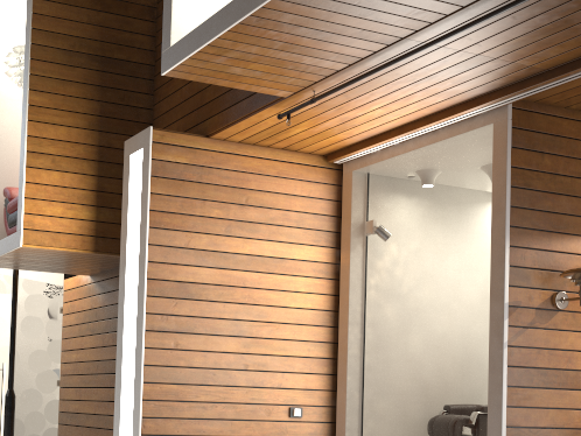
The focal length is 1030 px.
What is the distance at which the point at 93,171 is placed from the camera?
9.09 m

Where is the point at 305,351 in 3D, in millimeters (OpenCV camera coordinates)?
(123, 1104, 8537)

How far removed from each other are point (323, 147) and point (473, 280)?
186 centimetres

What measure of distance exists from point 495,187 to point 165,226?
8.25ft

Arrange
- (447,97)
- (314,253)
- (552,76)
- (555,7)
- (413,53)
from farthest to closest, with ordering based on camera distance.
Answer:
(314,253) > (447,97) > (552,76) > (413,53) > (555,7)

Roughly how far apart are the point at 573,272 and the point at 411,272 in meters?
2.16

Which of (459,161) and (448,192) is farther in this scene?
(448,192)

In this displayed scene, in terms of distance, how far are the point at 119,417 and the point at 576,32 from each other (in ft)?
14.5

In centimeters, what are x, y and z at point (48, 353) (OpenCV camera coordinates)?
(-288, 160, 1203)

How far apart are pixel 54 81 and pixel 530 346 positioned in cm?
464

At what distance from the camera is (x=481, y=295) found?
931 cm

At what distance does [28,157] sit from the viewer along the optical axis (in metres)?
8.81

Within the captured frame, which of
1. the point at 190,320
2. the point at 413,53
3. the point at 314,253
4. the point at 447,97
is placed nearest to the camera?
the point at 413,53

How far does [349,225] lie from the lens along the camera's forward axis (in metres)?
8.74

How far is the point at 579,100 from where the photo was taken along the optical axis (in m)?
7.31

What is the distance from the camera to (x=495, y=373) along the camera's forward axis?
22.8 feet

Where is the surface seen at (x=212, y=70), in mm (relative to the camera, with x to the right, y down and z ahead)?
(-501, -932, 6745)

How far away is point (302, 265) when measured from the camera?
8.64 m

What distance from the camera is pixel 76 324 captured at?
10.8 m

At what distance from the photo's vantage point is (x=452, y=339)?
908 cm

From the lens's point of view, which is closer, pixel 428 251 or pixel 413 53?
pixel 413 53

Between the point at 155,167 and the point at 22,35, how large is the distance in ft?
10.6
